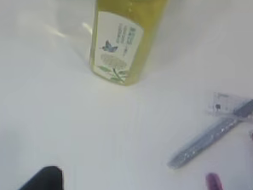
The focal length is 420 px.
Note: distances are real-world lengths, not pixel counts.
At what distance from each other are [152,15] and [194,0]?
0.20 meters

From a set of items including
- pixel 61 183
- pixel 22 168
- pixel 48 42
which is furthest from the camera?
pixel 48 42

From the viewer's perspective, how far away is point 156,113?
465mm

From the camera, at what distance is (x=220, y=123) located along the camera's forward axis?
466mm

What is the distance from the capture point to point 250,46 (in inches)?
20.54

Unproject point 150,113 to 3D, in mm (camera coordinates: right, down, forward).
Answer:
(27, 21, 464)

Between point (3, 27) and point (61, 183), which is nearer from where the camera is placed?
point (61, 183)

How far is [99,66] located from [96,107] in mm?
46

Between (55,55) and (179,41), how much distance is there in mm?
150

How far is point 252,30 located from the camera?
1.748 ft

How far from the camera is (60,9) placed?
509 mm

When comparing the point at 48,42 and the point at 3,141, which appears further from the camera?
the point at 48,42

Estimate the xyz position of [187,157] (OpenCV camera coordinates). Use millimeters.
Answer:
(64, 65, 438)

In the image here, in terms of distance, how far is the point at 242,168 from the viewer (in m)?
0.45

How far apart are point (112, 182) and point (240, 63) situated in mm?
216

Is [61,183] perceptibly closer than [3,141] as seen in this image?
Yes

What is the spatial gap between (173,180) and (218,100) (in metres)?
0.11

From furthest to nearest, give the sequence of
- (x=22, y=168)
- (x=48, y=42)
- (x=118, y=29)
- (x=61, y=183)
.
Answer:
(x=48, y=42) > (x=22, y=168) > (x=118, y=29) > (x=61, y=183)

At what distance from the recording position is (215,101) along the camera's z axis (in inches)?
18.71

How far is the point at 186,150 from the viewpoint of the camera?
1.453 ft

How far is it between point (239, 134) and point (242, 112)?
24 millimetres

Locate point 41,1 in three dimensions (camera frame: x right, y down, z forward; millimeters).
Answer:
(-102, -113, 510)

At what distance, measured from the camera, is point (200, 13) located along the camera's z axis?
1.751 ft
